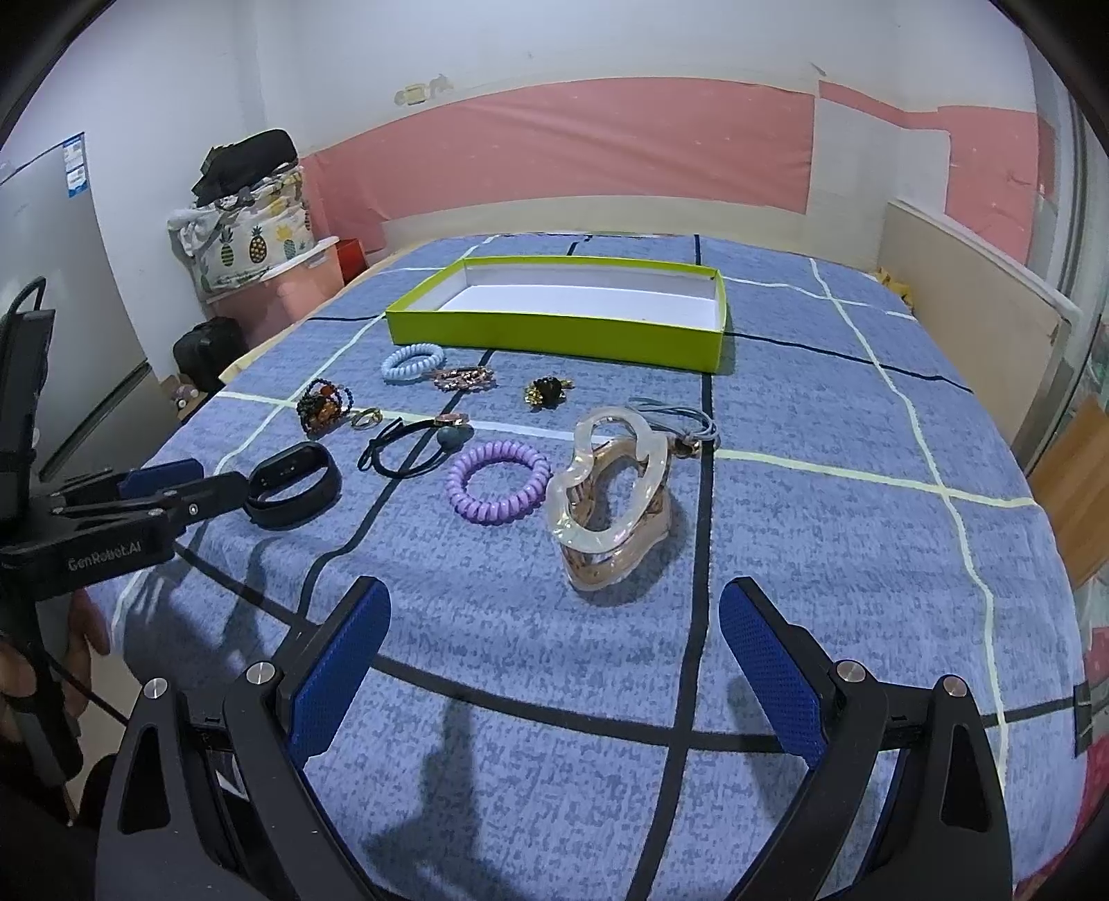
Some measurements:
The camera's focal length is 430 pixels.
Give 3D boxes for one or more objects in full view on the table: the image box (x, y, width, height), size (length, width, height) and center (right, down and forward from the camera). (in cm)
clear plastic hair claw: [545, 406, 126, 185], [9.3, 4.6, 3.4], [2.9, 1.7, 18.4] cm

